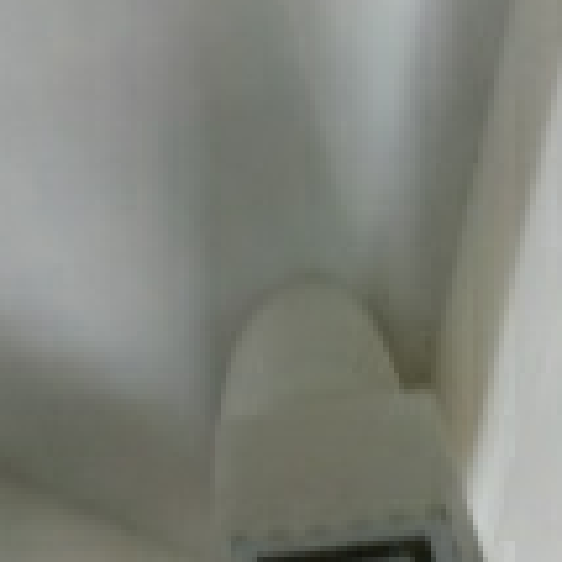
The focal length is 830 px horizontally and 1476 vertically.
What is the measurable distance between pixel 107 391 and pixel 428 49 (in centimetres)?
6.3

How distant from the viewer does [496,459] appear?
123mm

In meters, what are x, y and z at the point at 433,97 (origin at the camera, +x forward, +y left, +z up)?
(0.140, -0.026, 0.018)

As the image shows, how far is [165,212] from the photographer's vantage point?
13.9 centimetres

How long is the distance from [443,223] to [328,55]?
2.6 centimetres

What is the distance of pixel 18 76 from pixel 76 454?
0.036 meters

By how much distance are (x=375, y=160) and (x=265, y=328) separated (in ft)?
0.082

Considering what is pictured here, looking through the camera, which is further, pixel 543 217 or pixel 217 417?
pixel 217 417

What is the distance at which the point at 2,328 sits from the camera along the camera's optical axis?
138mm

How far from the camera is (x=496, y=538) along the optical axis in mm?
125

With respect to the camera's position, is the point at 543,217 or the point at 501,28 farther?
the point at 501,28

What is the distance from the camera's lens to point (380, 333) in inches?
5.66

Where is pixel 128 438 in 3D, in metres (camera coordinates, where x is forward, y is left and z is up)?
(0.142, 0.026, -0.015)

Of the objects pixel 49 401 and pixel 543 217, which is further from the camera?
pixel 49 401

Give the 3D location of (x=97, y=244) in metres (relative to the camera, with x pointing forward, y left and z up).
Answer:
(0.139, 0.030, 0.003)

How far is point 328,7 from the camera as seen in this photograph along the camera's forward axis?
5.42 inches

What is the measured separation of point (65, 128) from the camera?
0.136m

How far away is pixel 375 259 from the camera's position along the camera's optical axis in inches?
5.65

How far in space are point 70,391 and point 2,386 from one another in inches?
0.43

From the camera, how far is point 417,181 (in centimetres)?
14.2
